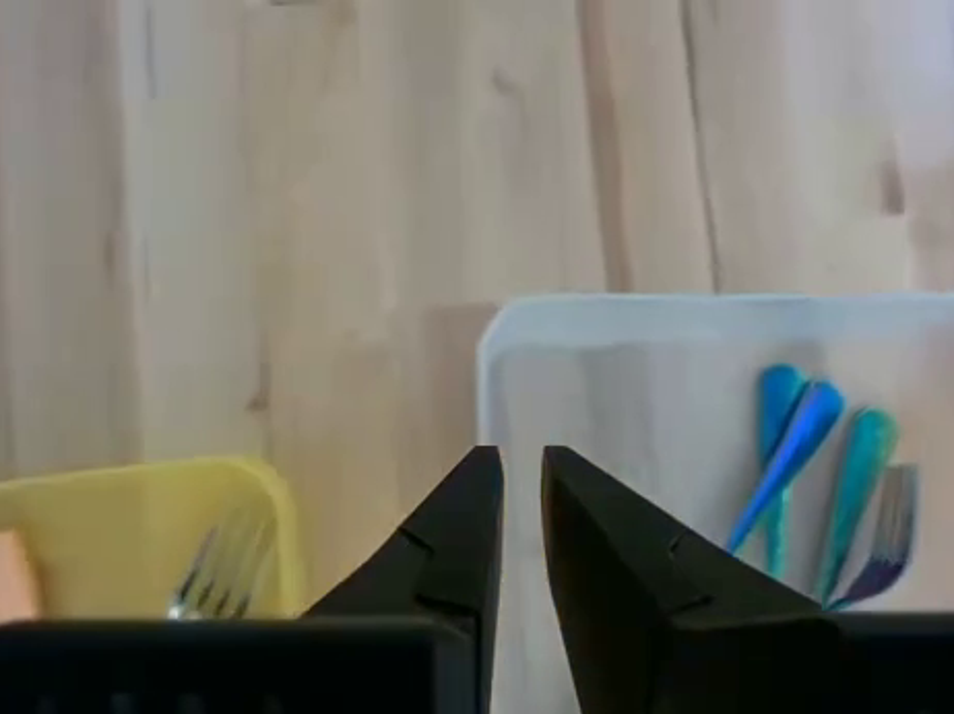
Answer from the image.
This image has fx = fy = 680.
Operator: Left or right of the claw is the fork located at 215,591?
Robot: left
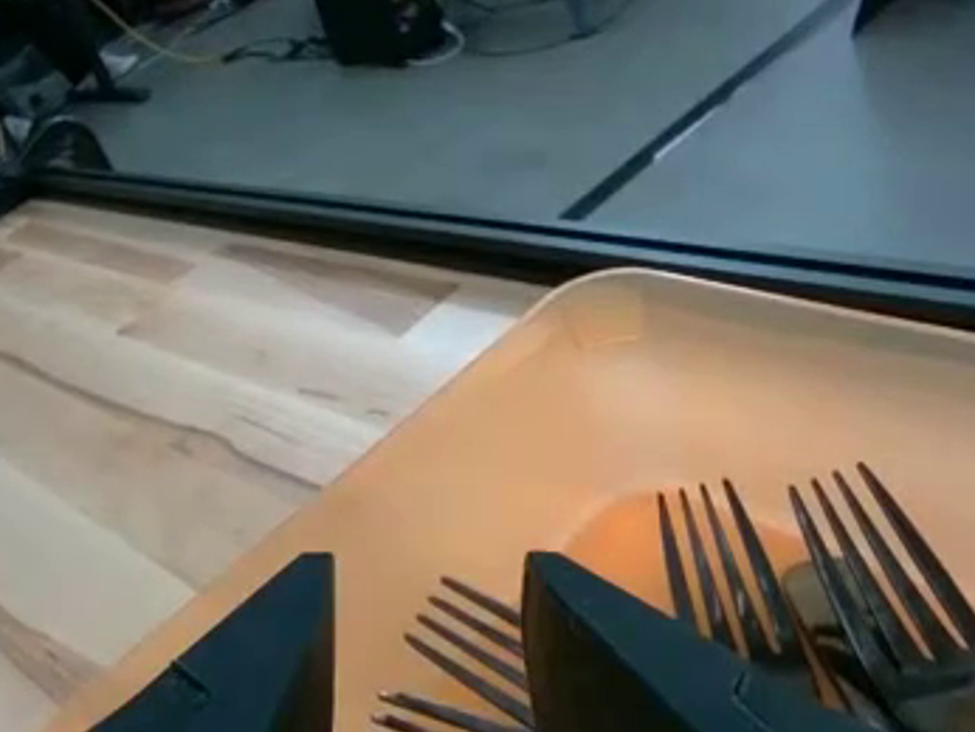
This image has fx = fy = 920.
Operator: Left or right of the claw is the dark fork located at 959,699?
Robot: right
